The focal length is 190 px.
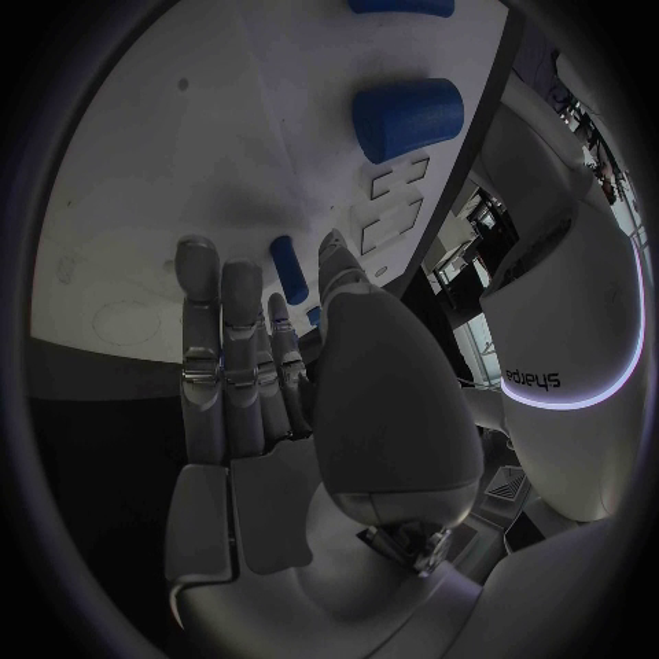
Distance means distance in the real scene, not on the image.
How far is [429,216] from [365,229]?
14.2cm

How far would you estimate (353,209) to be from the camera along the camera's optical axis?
0.462ft

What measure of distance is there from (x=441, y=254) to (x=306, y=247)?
64.13 inches

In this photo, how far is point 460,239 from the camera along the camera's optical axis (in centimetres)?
126.4

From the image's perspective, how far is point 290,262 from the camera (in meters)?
0.113

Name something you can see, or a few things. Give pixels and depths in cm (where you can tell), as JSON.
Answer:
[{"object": "large blue cylinder", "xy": [408, 120]}, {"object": "task board", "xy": [207, 153], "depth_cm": 5.2}]

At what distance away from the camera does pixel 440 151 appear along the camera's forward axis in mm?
116

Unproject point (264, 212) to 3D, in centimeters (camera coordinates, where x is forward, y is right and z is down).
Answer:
(9.2, -3.4, -5.3)

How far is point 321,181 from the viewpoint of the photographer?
0.108 metres

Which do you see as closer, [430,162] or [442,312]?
[430,162]

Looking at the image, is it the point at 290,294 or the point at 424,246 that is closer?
the point at 290,294

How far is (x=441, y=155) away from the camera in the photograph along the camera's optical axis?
0.396ft

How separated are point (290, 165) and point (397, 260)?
0.810 feet

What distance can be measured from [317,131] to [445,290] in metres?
1.897

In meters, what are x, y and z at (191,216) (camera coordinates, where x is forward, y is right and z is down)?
(0.068, -0.064, -0.043)

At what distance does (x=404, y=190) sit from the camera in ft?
0.417

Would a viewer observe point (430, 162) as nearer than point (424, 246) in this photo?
Yes

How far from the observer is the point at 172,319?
5.08 inches
